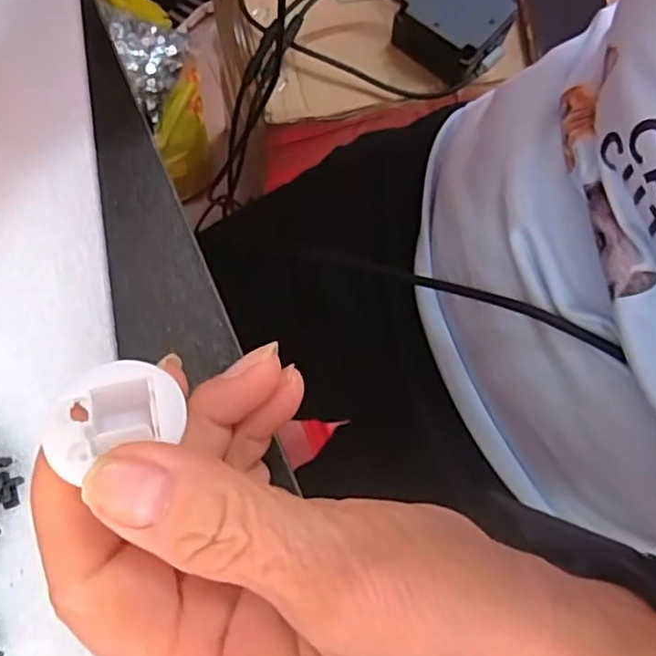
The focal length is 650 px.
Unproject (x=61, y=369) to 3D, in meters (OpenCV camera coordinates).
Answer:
(-0.084, 0.013, 0.202)

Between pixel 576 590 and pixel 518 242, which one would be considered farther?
pixel 518 242

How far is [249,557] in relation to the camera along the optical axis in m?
0.134

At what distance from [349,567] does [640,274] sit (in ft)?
0.596

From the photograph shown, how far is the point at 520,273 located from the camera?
0.297 meters

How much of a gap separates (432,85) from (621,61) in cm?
34.9

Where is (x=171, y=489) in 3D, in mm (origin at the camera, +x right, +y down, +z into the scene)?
(-33, 33, 136)

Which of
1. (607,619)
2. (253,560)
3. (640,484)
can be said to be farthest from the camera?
(640,484)

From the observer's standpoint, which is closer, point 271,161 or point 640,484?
point 640,484

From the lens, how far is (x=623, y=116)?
0.242 m

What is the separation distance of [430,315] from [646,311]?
0.116m

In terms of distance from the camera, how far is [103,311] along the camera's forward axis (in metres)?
0.212

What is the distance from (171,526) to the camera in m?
0.135

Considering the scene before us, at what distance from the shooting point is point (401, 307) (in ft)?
1.310

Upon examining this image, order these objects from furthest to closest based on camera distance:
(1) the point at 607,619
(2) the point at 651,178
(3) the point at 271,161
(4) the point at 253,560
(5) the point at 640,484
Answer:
1. (3) the point at 271,161
2. (5) the point at 640,484
3. (2) the point at 651,178
4. (1) the point at 607,619
5. (4) the point at 253,560

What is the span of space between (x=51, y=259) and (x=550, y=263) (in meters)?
0.206

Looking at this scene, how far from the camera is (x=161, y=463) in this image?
0.454ft

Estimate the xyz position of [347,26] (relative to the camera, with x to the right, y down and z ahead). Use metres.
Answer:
(0.017, -0.274, 0.576)

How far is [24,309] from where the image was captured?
0.680 feet

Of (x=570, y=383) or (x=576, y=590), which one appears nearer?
(x=576, y=590)

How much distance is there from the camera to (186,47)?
0.934m

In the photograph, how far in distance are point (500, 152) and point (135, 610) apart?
260mm

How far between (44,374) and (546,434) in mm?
219
